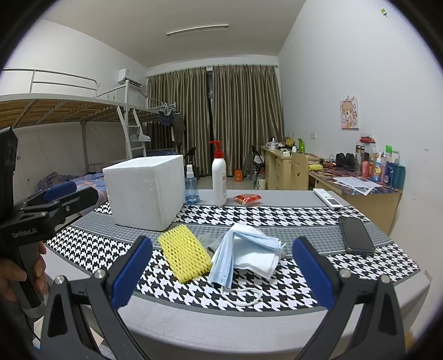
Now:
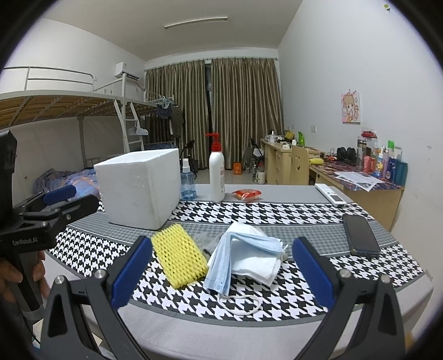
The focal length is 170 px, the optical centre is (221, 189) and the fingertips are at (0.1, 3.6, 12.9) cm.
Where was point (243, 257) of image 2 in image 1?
[244, 253]
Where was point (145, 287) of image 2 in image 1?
[152, 282]
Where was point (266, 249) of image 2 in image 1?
[265, 245]
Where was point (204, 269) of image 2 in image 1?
[208, 265]
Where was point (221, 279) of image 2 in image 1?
[224, 273]
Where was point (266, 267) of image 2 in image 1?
[265, 262]
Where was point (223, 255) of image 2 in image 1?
[226, 252]
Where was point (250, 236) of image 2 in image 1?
[250, 234]
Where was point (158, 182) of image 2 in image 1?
[164, 187]
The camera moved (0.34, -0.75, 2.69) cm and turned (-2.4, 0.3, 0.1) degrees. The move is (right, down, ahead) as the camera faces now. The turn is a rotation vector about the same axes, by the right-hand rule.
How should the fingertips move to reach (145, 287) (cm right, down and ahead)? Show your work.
In image 1: (152, 282)
Lens distortion: too large to triangulate
Estimated depth: about 20.4 cm
Right of the camera: about -11.4 cm
Down from the camera: about 14.7 cm
From the fingertips = (right, down, depth) - fingertips = (-11.4, 14.7, 20.4) - (0.1, 3.6, 12.9) = (-11.5, 11.1, 7.5) cm
Would the fingertips close on that exact spot? no
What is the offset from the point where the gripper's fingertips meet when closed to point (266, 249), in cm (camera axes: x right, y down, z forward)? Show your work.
In image 1: (265, 245)
Lens distortion: small
Without the rotation = (265, 245) rotated by (2.4, -0.3, -0.1) degrees = (264, 237)
Disparity in y = 237 - 249 = -12 px
Pixels from centre = 237 - 189 = 48 px
Depth = (focal length * move down - pixels from centre * move ahead) / disparity = (170 * (-0.75) - 48 * 2.69) / (-12) = (-127.5 - 129.12) / (-12) = -256.62 / (-12) = 21.4 cm
Right of the camera: about 6.0 cm
Down from the camera: about 8.1 cm
From the fingertips = (right, down, depth) - fingertips = (6.0, 8.1, 21.4) - (0.1, 3.6, 12.9) = (5.9, 4.5, 8.5) cm
Would the fingertips close on that exact spot? no
